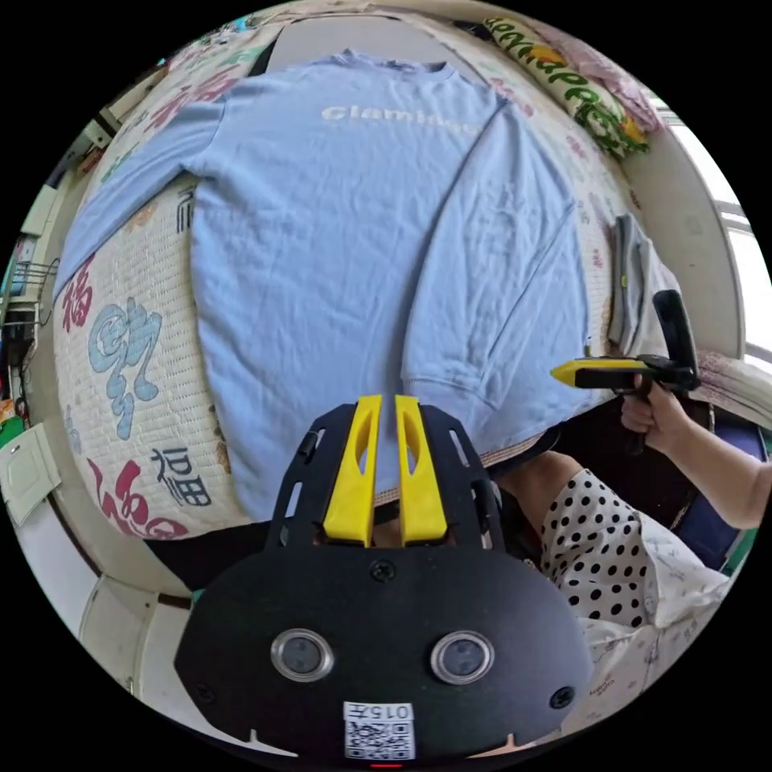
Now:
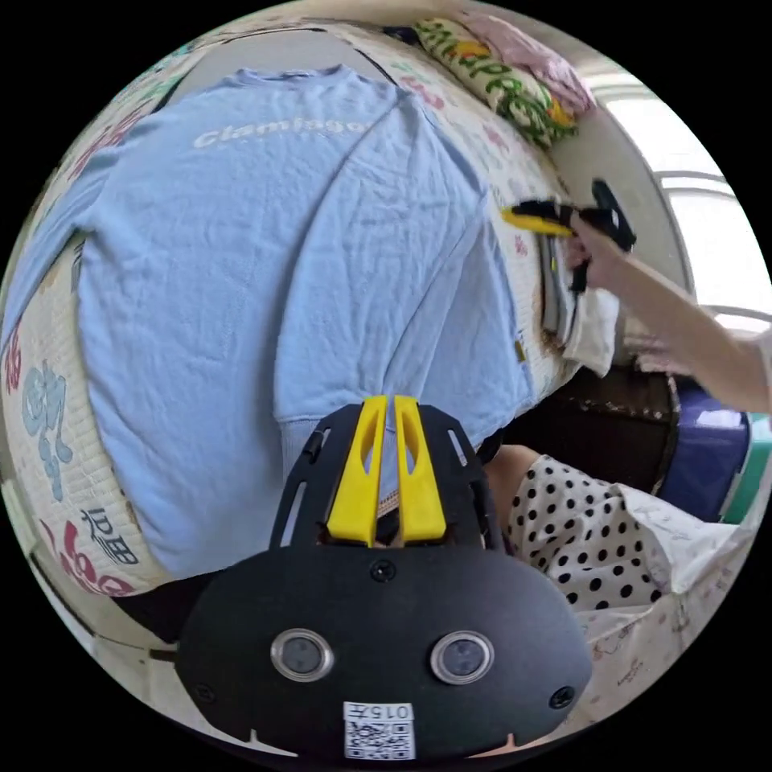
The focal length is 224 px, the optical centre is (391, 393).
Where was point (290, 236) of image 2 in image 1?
[426, 223]
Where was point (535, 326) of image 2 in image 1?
[603, 335]
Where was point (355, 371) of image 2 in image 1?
[466, 346]
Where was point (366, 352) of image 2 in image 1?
[475, 332]
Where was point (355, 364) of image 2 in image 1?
[466, 341]
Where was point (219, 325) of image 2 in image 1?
[360, 287]
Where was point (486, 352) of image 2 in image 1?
[563, 350]
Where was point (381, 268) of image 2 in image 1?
[494, 264]
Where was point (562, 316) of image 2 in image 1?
[626, 330]
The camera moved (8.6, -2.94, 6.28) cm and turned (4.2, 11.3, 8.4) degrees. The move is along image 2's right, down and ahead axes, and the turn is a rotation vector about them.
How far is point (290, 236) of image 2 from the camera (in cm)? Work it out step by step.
In image 1: (426, 223)
Lens distortion: too large to triangulate
Estimated depth: about 23.1 cm
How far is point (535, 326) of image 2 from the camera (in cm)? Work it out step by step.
In image 1: (603, 335)
Lens distortion: too large to triangulate
Estimated depth: about 51.6 cm
